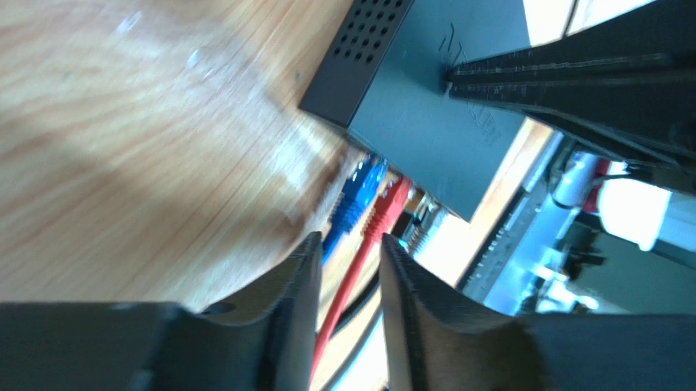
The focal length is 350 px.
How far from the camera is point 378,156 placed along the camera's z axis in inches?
5.22

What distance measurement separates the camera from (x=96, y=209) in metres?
0.091

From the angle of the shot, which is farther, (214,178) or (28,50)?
(214,178)

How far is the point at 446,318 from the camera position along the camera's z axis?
6.6cm

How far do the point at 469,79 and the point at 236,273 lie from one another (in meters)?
0.116

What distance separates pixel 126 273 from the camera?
0.339 ft

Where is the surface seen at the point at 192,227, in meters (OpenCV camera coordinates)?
(-0.052, 0.009, 0.114)

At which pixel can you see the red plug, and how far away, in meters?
(390, 203), 0.166 meters

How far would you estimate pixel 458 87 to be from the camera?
139 millimetres

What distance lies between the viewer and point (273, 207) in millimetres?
136

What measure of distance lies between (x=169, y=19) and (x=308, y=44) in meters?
0.045

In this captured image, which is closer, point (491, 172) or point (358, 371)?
point (491, 172)

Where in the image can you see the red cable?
(343, 302)

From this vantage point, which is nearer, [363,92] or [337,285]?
[363,92]

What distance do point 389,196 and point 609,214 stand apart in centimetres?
84.2

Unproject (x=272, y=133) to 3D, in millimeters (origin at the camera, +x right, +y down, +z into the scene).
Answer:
(-28, -23, 122)

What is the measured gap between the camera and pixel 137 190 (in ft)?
0.316

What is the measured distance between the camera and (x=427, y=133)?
0.149 m

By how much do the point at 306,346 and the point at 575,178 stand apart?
2.246 feet
